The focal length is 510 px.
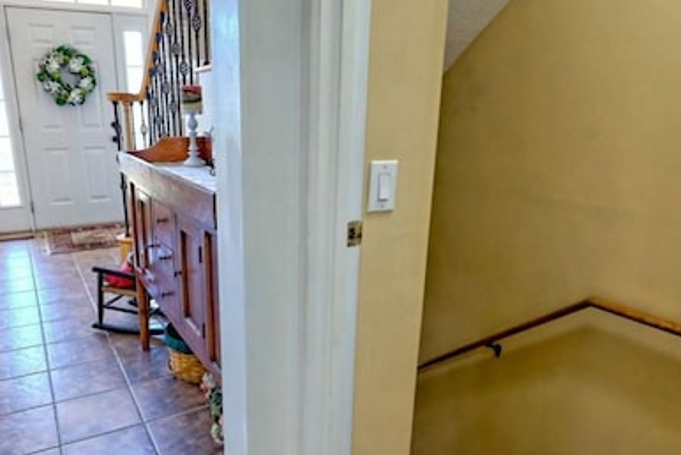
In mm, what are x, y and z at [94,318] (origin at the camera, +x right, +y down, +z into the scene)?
(-1514, 558, 2962)

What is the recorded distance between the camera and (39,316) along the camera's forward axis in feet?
9.62

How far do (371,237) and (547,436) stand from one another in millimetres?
1611

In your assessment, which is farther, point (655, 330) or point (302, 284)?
point (655, 330)

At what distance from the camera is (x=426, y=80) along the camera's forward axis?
1.24 m

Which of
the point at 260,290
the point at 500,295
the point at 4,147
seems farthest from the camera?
the point at 4,147

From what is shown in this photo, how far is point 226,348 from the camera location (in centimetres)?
132

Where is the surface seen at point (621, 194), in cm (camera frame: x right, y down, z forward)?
(99, -11, 198)

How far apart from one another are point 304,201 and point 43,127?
179 inches

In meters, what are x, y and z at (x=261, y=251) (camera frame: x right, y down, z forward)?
(-0.19, 0.06, 1.17)

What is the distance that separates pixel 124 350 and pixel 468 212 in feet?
6.24

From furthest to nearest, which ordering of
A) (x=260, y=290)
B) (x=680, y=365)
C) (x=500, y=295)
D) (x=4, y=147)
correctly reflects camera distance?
(x=4, y=147)
(x=500, y=295)
(x=680, y=365)
(x=260, y=290)

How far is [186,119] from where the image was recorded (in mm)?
2474

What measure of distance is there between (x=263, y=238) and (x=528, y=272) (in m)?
1.53

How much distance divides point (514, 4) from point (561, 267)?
1082 millimetres

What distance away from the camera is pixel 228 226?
1.20 m

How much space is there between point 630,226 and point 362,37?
1.36 meters

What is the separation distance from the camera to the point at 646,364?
1.96 metres

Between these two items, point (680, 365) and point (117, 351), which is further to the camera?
point (117, 351)

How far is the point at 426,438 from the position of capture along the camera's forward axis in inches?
117

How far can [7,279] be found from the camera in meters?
3.52

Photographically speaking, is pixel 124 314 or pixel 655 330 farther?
pixel 124 314

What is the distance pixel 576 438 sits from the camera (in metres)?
2.19
